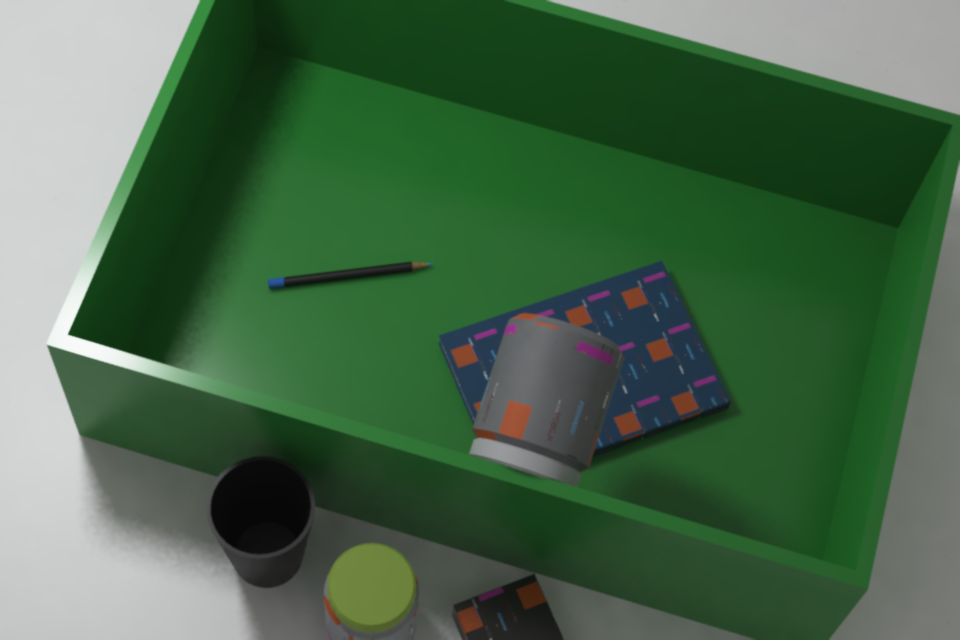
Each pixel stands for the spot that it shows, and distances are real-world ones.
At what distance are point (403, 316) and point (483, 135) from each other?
18.8 centimetres

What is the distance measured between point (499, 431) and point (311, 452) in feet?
0.487

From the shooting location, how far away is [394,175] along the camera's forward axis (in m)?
1.607

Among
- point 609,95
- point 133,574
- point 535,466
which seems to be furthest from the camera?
point 609,95

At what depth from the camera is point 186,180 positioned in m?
1.548

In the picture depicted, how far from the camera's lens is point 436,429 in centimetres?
150.7

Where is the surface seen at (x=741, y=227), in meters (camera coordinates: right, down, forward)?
(0.222, -0.079, 1.603)

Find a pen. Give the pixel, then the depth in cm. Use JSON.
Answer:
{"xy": [345, 274], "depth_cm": 155.4}

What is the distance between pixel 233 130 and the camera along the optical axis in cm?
161.8

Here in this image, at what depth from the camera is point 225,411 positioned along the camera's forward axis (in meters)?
1.353

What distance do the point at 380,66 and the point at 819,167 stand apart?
15.12 inches

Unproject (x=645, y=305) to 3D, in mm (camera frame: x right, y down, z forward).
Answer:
(136, -12, 1549)

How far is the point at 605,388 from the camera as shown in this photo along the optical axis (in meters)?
1.337

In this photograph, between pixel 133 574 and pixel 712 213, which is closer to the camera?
pixel 133 574

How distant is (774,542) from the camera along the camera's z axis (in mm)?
1481

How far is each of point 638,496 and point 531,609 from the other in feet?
0.451

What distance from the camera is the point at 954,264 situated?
5.257ft

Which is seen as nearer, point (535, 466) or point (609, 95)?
point (535, 466)
